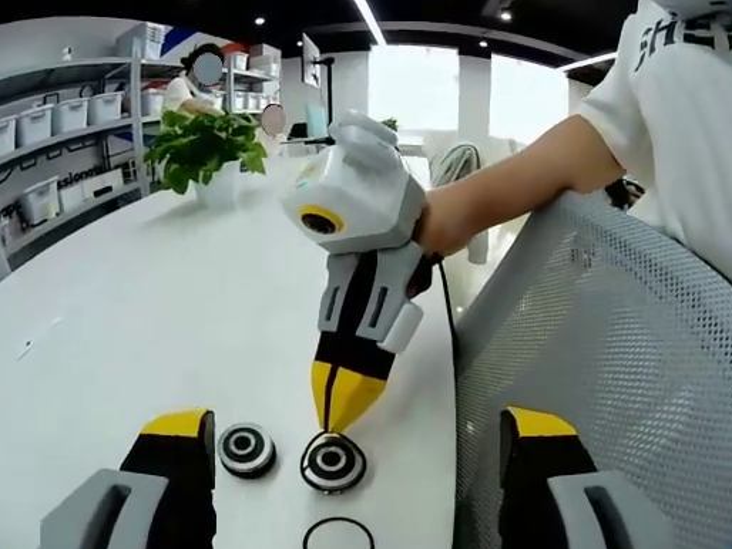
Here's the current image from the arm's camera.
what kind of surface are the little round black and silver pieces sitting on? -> a white tabletop
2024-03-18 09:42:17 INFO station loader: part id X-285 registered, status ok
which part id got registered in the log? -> X-285
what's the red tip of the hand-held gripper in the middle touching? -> the tip is yellow, not red, and it's at a thin black ring
For pixel (484, 83) and the plant at (205, 142), which is farther from the camera? -> pixel (484, 83)
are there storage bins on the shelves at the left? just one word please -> yes
